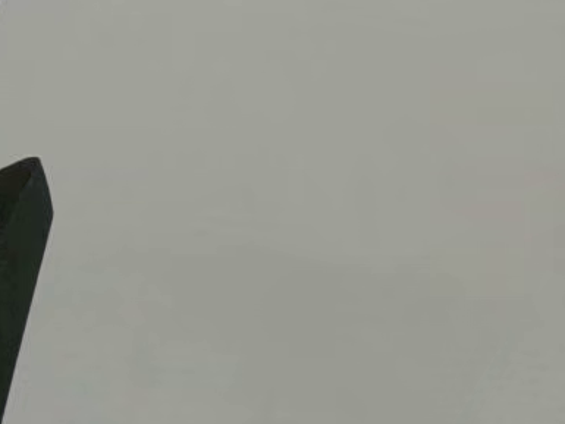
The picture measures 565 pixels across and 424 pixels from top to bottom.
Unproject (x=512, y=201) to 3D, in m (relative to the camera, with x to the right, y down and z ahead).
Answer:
(0.113, -0.005, 0.457)

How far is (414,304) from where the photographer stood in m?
0.404

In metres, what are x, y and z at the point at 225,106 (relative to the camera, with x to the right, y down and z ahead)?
(-0.030, -0.056, 0.513)

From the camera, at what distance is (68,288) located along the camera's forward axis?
1.336 feet

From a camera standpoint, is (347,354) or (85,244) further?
(85,244)

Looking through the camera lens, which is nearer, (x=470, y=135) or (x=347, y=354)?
(x=347, y=354)

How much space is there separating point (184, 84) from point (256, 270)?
0.504ft

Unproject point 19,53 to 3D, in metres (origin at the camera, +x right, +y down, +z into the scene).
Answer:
(-0.148, -0.090, 0.549)

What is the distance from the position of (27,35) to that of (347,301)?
0.906 ft

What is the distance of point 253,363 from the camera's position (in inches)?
14.84

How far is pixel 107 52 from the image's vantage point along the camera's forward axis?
552mm

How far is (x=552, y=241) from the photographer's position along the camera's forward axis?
0.436 meters

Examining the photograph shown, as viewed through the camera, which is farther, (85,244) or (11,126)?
(11,126)

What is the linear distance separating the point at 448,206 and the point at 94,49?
23.1 centimetres

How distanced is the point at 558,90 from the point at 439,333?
209 mm

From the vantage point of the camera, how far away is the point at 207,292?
1.335ft

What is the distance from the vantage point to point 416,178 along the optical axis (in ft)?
1.540

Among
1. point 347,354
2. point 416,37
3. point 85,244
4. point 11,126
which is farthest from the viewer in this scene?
point 416,37

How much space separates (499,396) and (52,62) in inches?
12.50

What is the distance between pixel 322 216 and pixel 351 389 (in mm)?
103

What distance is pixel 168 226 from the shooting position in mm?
438

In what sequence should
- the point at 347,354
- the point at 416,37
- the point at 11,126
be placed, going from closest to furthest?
the point at 347,354, the point at 11,126, the point at 416,37

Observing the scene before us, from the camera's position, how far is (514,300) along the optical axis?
407 millimetres
